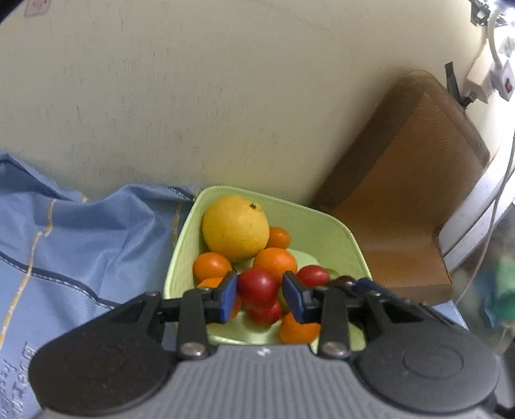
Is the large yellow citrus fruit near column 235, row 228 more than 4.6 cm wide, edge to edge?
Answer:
Yes
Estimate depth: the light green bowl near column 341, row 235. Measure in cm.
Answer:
26.1 cm
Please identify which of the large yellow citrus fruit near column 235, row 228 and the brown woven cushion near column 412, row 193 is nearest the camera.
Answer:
The large yellow citrus fruit
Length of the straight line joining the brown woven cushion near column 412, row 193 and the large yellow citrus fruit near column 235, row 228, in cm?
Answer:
25.9 cm
